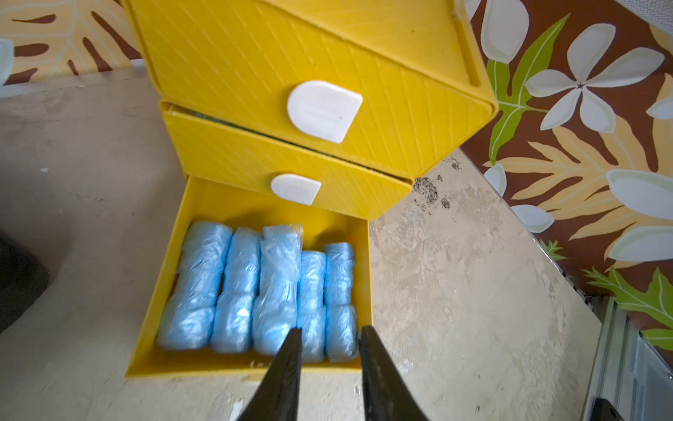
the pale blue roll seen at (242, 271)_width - 3 cm.
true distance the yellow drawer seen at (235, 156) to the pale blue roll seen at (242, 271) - 11 cm.
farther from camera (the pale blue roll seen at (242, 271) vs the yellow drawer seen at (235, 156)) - The pale blue roll.
